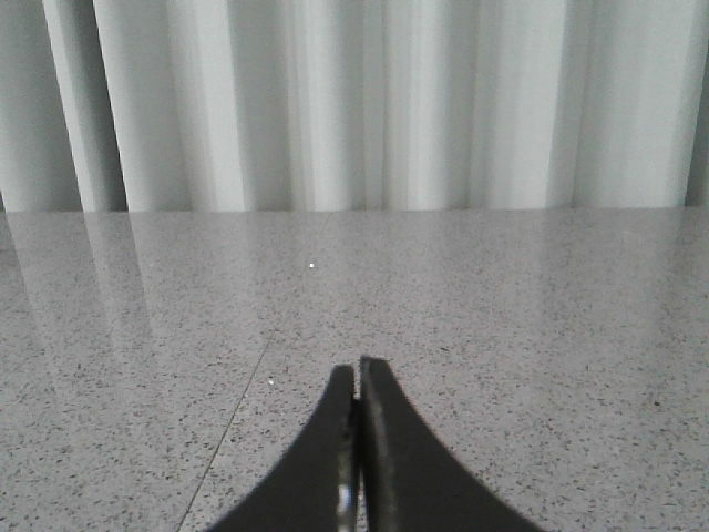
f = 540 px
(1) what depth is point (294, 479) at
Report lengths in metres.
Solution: 0.073 m
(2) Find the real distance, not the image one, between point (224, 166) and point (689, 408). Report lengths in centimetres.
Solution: 57.5 cm
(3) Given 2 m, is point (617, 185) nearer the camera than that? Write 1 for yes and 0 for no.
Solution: 1
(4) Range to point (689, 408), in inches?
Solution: 11.9 in
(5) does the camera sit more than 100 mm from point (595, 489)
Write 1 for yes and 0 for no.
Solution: 1
